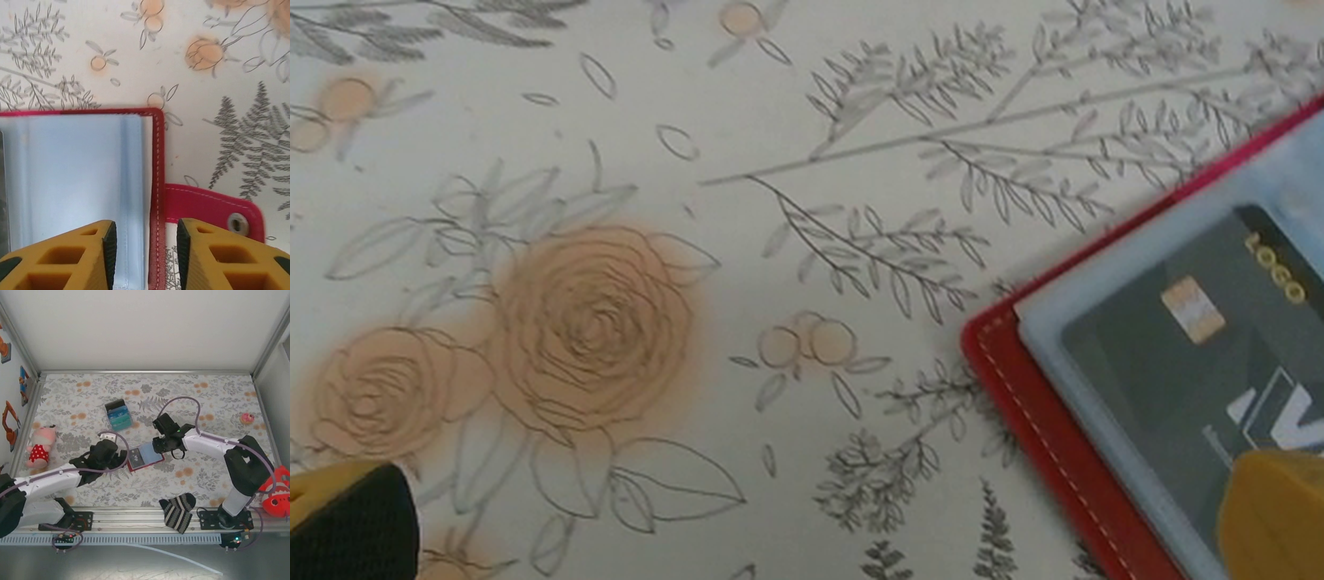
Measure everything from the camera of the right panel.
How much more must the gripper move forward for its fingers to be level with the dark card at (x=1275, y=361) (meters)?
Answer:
Something like 0.061 m.
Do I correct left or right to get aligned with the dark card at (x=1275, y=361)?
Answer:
My answer: right.
